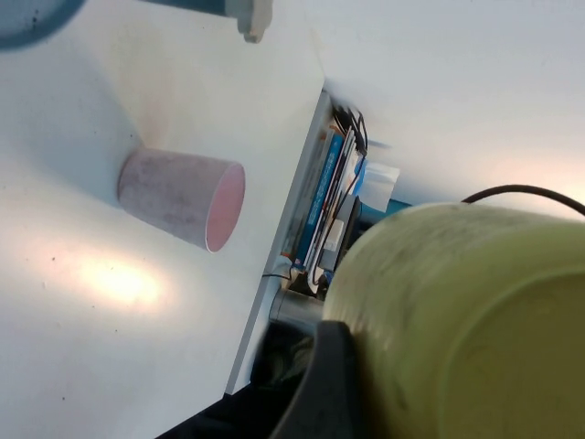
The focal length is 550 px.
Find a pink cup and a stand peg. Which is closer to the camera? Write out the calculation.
Pink cup: at (182, 198), depth ≈ 42.6 cm
Stand peg: at (247, 14), depth ≈ 24.9 cm
Compare the depths: 24.9 < 42.6
Closer: stand peg
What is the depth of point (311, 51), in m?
0.90
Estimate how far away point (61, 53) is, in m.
0.35
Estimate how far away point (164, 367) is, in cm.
66.7
